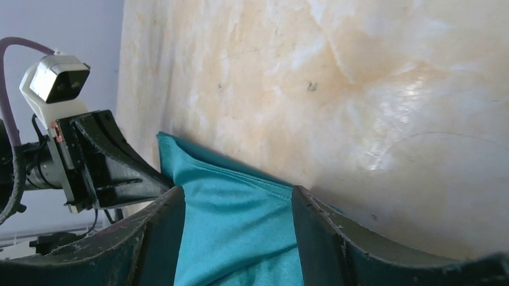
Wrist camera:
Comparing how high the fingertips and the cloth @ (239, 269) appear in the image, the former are higher.
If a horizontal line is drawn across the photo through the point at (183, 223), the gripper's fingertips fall above it.
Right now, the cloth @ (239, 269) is 3.1 in from the gripper tips.
